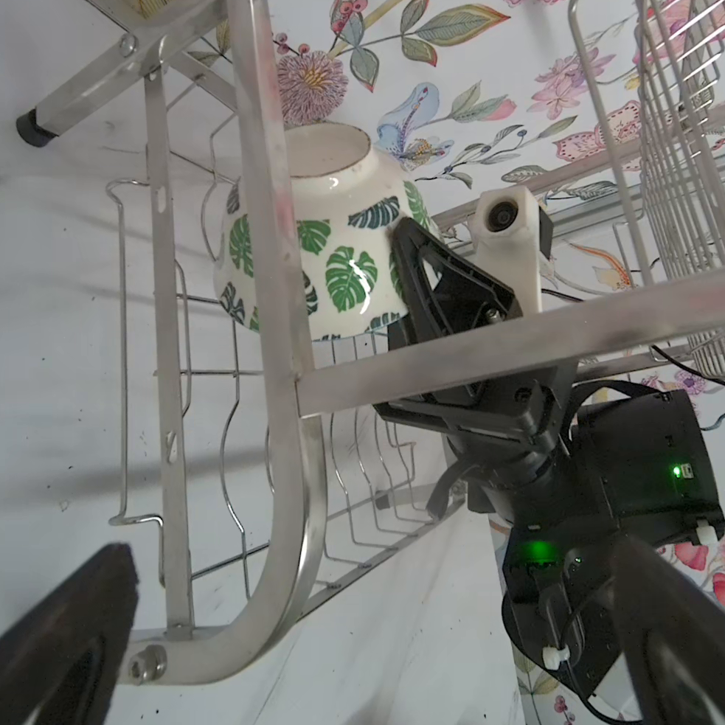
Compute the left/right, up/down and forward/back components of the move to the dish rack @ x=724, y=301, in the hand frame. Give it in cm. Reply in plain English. In gripper coordinates, the offset from the fingertips to the dish rack @ x=724, y=301 is 7.4 centimetres to the right, 3.9 centimetres up and 3.0 centimetres forward.
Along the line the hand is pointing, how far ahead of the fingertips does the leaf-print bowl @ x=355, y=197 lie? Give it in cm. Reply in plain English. Along the gripper's pointing direction, the leaf-print bowl @ x=355, y=197 lies ahead of the fingertips by 14.5 centimetres.
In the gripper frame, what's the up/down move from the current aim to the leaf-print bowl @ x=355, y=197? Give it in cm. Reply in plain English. In the gripper's frame, the leaf-print bowl @ x=355, y=197 sits relative to its pointing line, up or down, at 2.6 centimetres up.
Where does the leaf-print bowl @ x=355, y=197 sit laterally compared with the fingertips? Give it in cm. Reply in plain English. Taken left-right from the claw, the leaf-print bowl @ x=355, y=197 is located 0.6 centimetres to the left.
